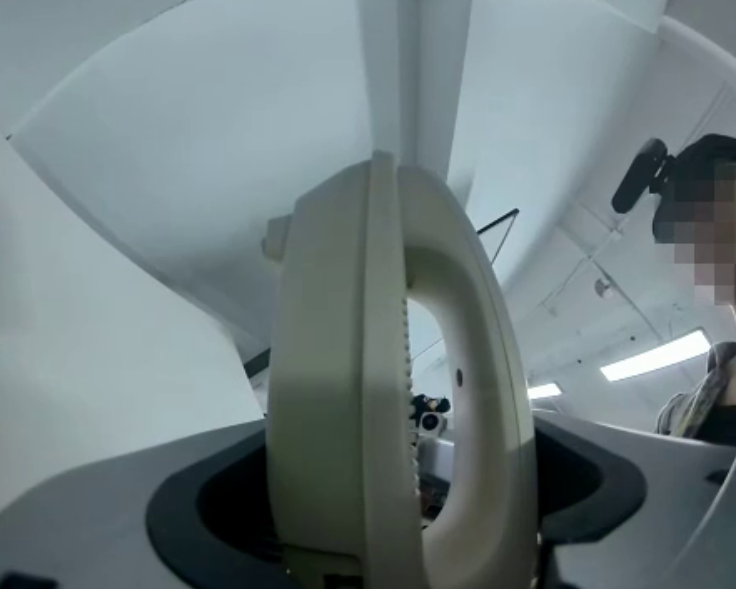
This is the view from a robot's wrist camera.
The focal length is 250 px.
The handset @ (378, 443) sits 5.9 centimeters from the camera.
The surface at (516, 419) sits 6.4 centimeters from the camera.
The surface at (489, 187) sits 81.9 centimeters from the camera.
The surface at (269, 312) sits 96.1 centimeters from the camera.
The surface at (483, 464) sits 6.6 centimeters from the camera.
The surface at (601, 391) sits 220.1 centimeters from the camera.
